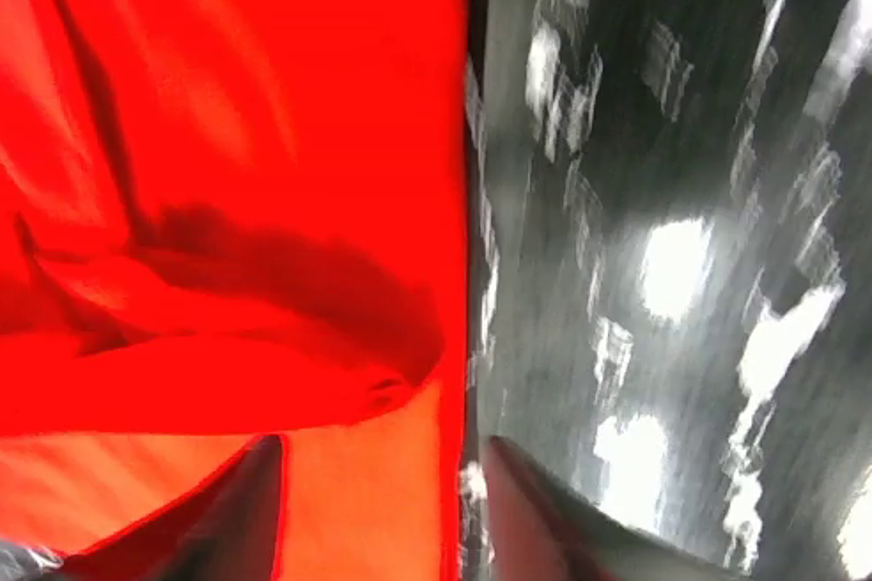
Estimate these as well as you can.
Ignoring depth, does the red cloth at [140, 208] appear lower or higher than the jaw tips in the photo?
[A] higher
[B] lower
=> [A]
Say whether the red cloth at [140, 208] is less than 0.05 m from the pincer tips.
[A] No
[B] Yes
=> [A]
